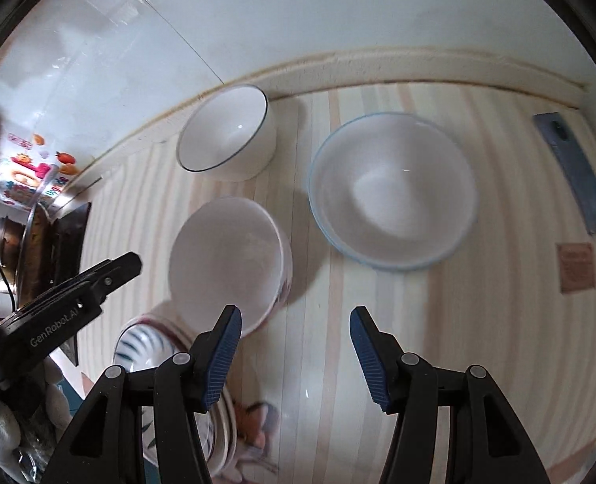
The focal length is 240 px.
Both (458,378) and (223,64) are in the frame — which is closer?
(458,378)

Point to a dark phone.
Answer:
[573,174]

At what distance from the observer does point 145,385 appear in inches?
2.25

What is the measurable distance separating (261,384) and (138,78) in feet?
1.205

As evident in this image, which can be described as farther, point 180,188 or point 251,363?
point 180,188

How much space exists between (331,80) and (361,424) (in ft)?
1.109

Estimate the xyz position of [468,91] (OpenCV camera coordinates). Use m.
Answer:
(0.191, -0.170, 0.184)

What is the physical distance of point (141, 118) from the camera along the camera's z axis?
0.888ft

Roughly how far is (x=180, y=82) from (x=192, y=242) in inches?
7.82

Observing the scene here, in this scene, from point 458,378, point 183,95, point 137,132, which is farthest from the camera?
point 137,132

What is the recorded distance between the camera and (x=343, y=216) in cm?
20.0

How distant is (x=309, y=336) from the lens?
190 millimetres

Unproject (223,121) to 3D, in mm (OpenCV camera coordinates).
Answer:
(-91, -148, 264)

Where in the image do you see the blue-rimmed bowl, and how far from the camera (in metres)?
(391,190), 0.195 metres

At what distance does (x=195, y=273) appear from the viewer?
216 millimetres

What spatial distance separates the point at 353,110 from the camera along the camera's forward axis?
223 mm

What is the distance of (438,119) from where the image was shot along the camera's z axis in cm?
19.1

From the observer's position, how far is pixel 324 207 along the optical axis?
0.187 metres

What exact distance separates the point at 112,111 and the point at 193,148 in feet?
0.555
